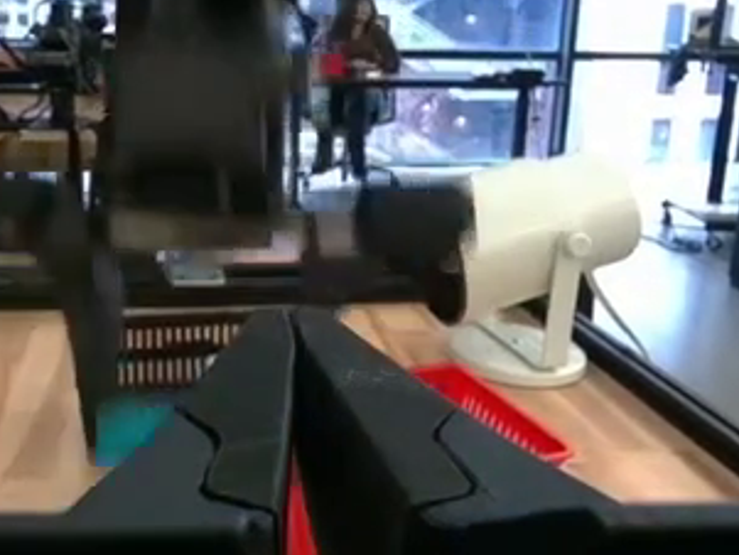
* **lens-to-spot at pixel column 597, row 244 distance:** 60.8 centimetres
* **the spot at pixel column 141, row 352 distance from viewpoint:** 55.9 centimetres
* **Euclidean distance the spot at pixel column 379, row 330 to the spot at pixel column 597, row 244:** 19.8 centimetres
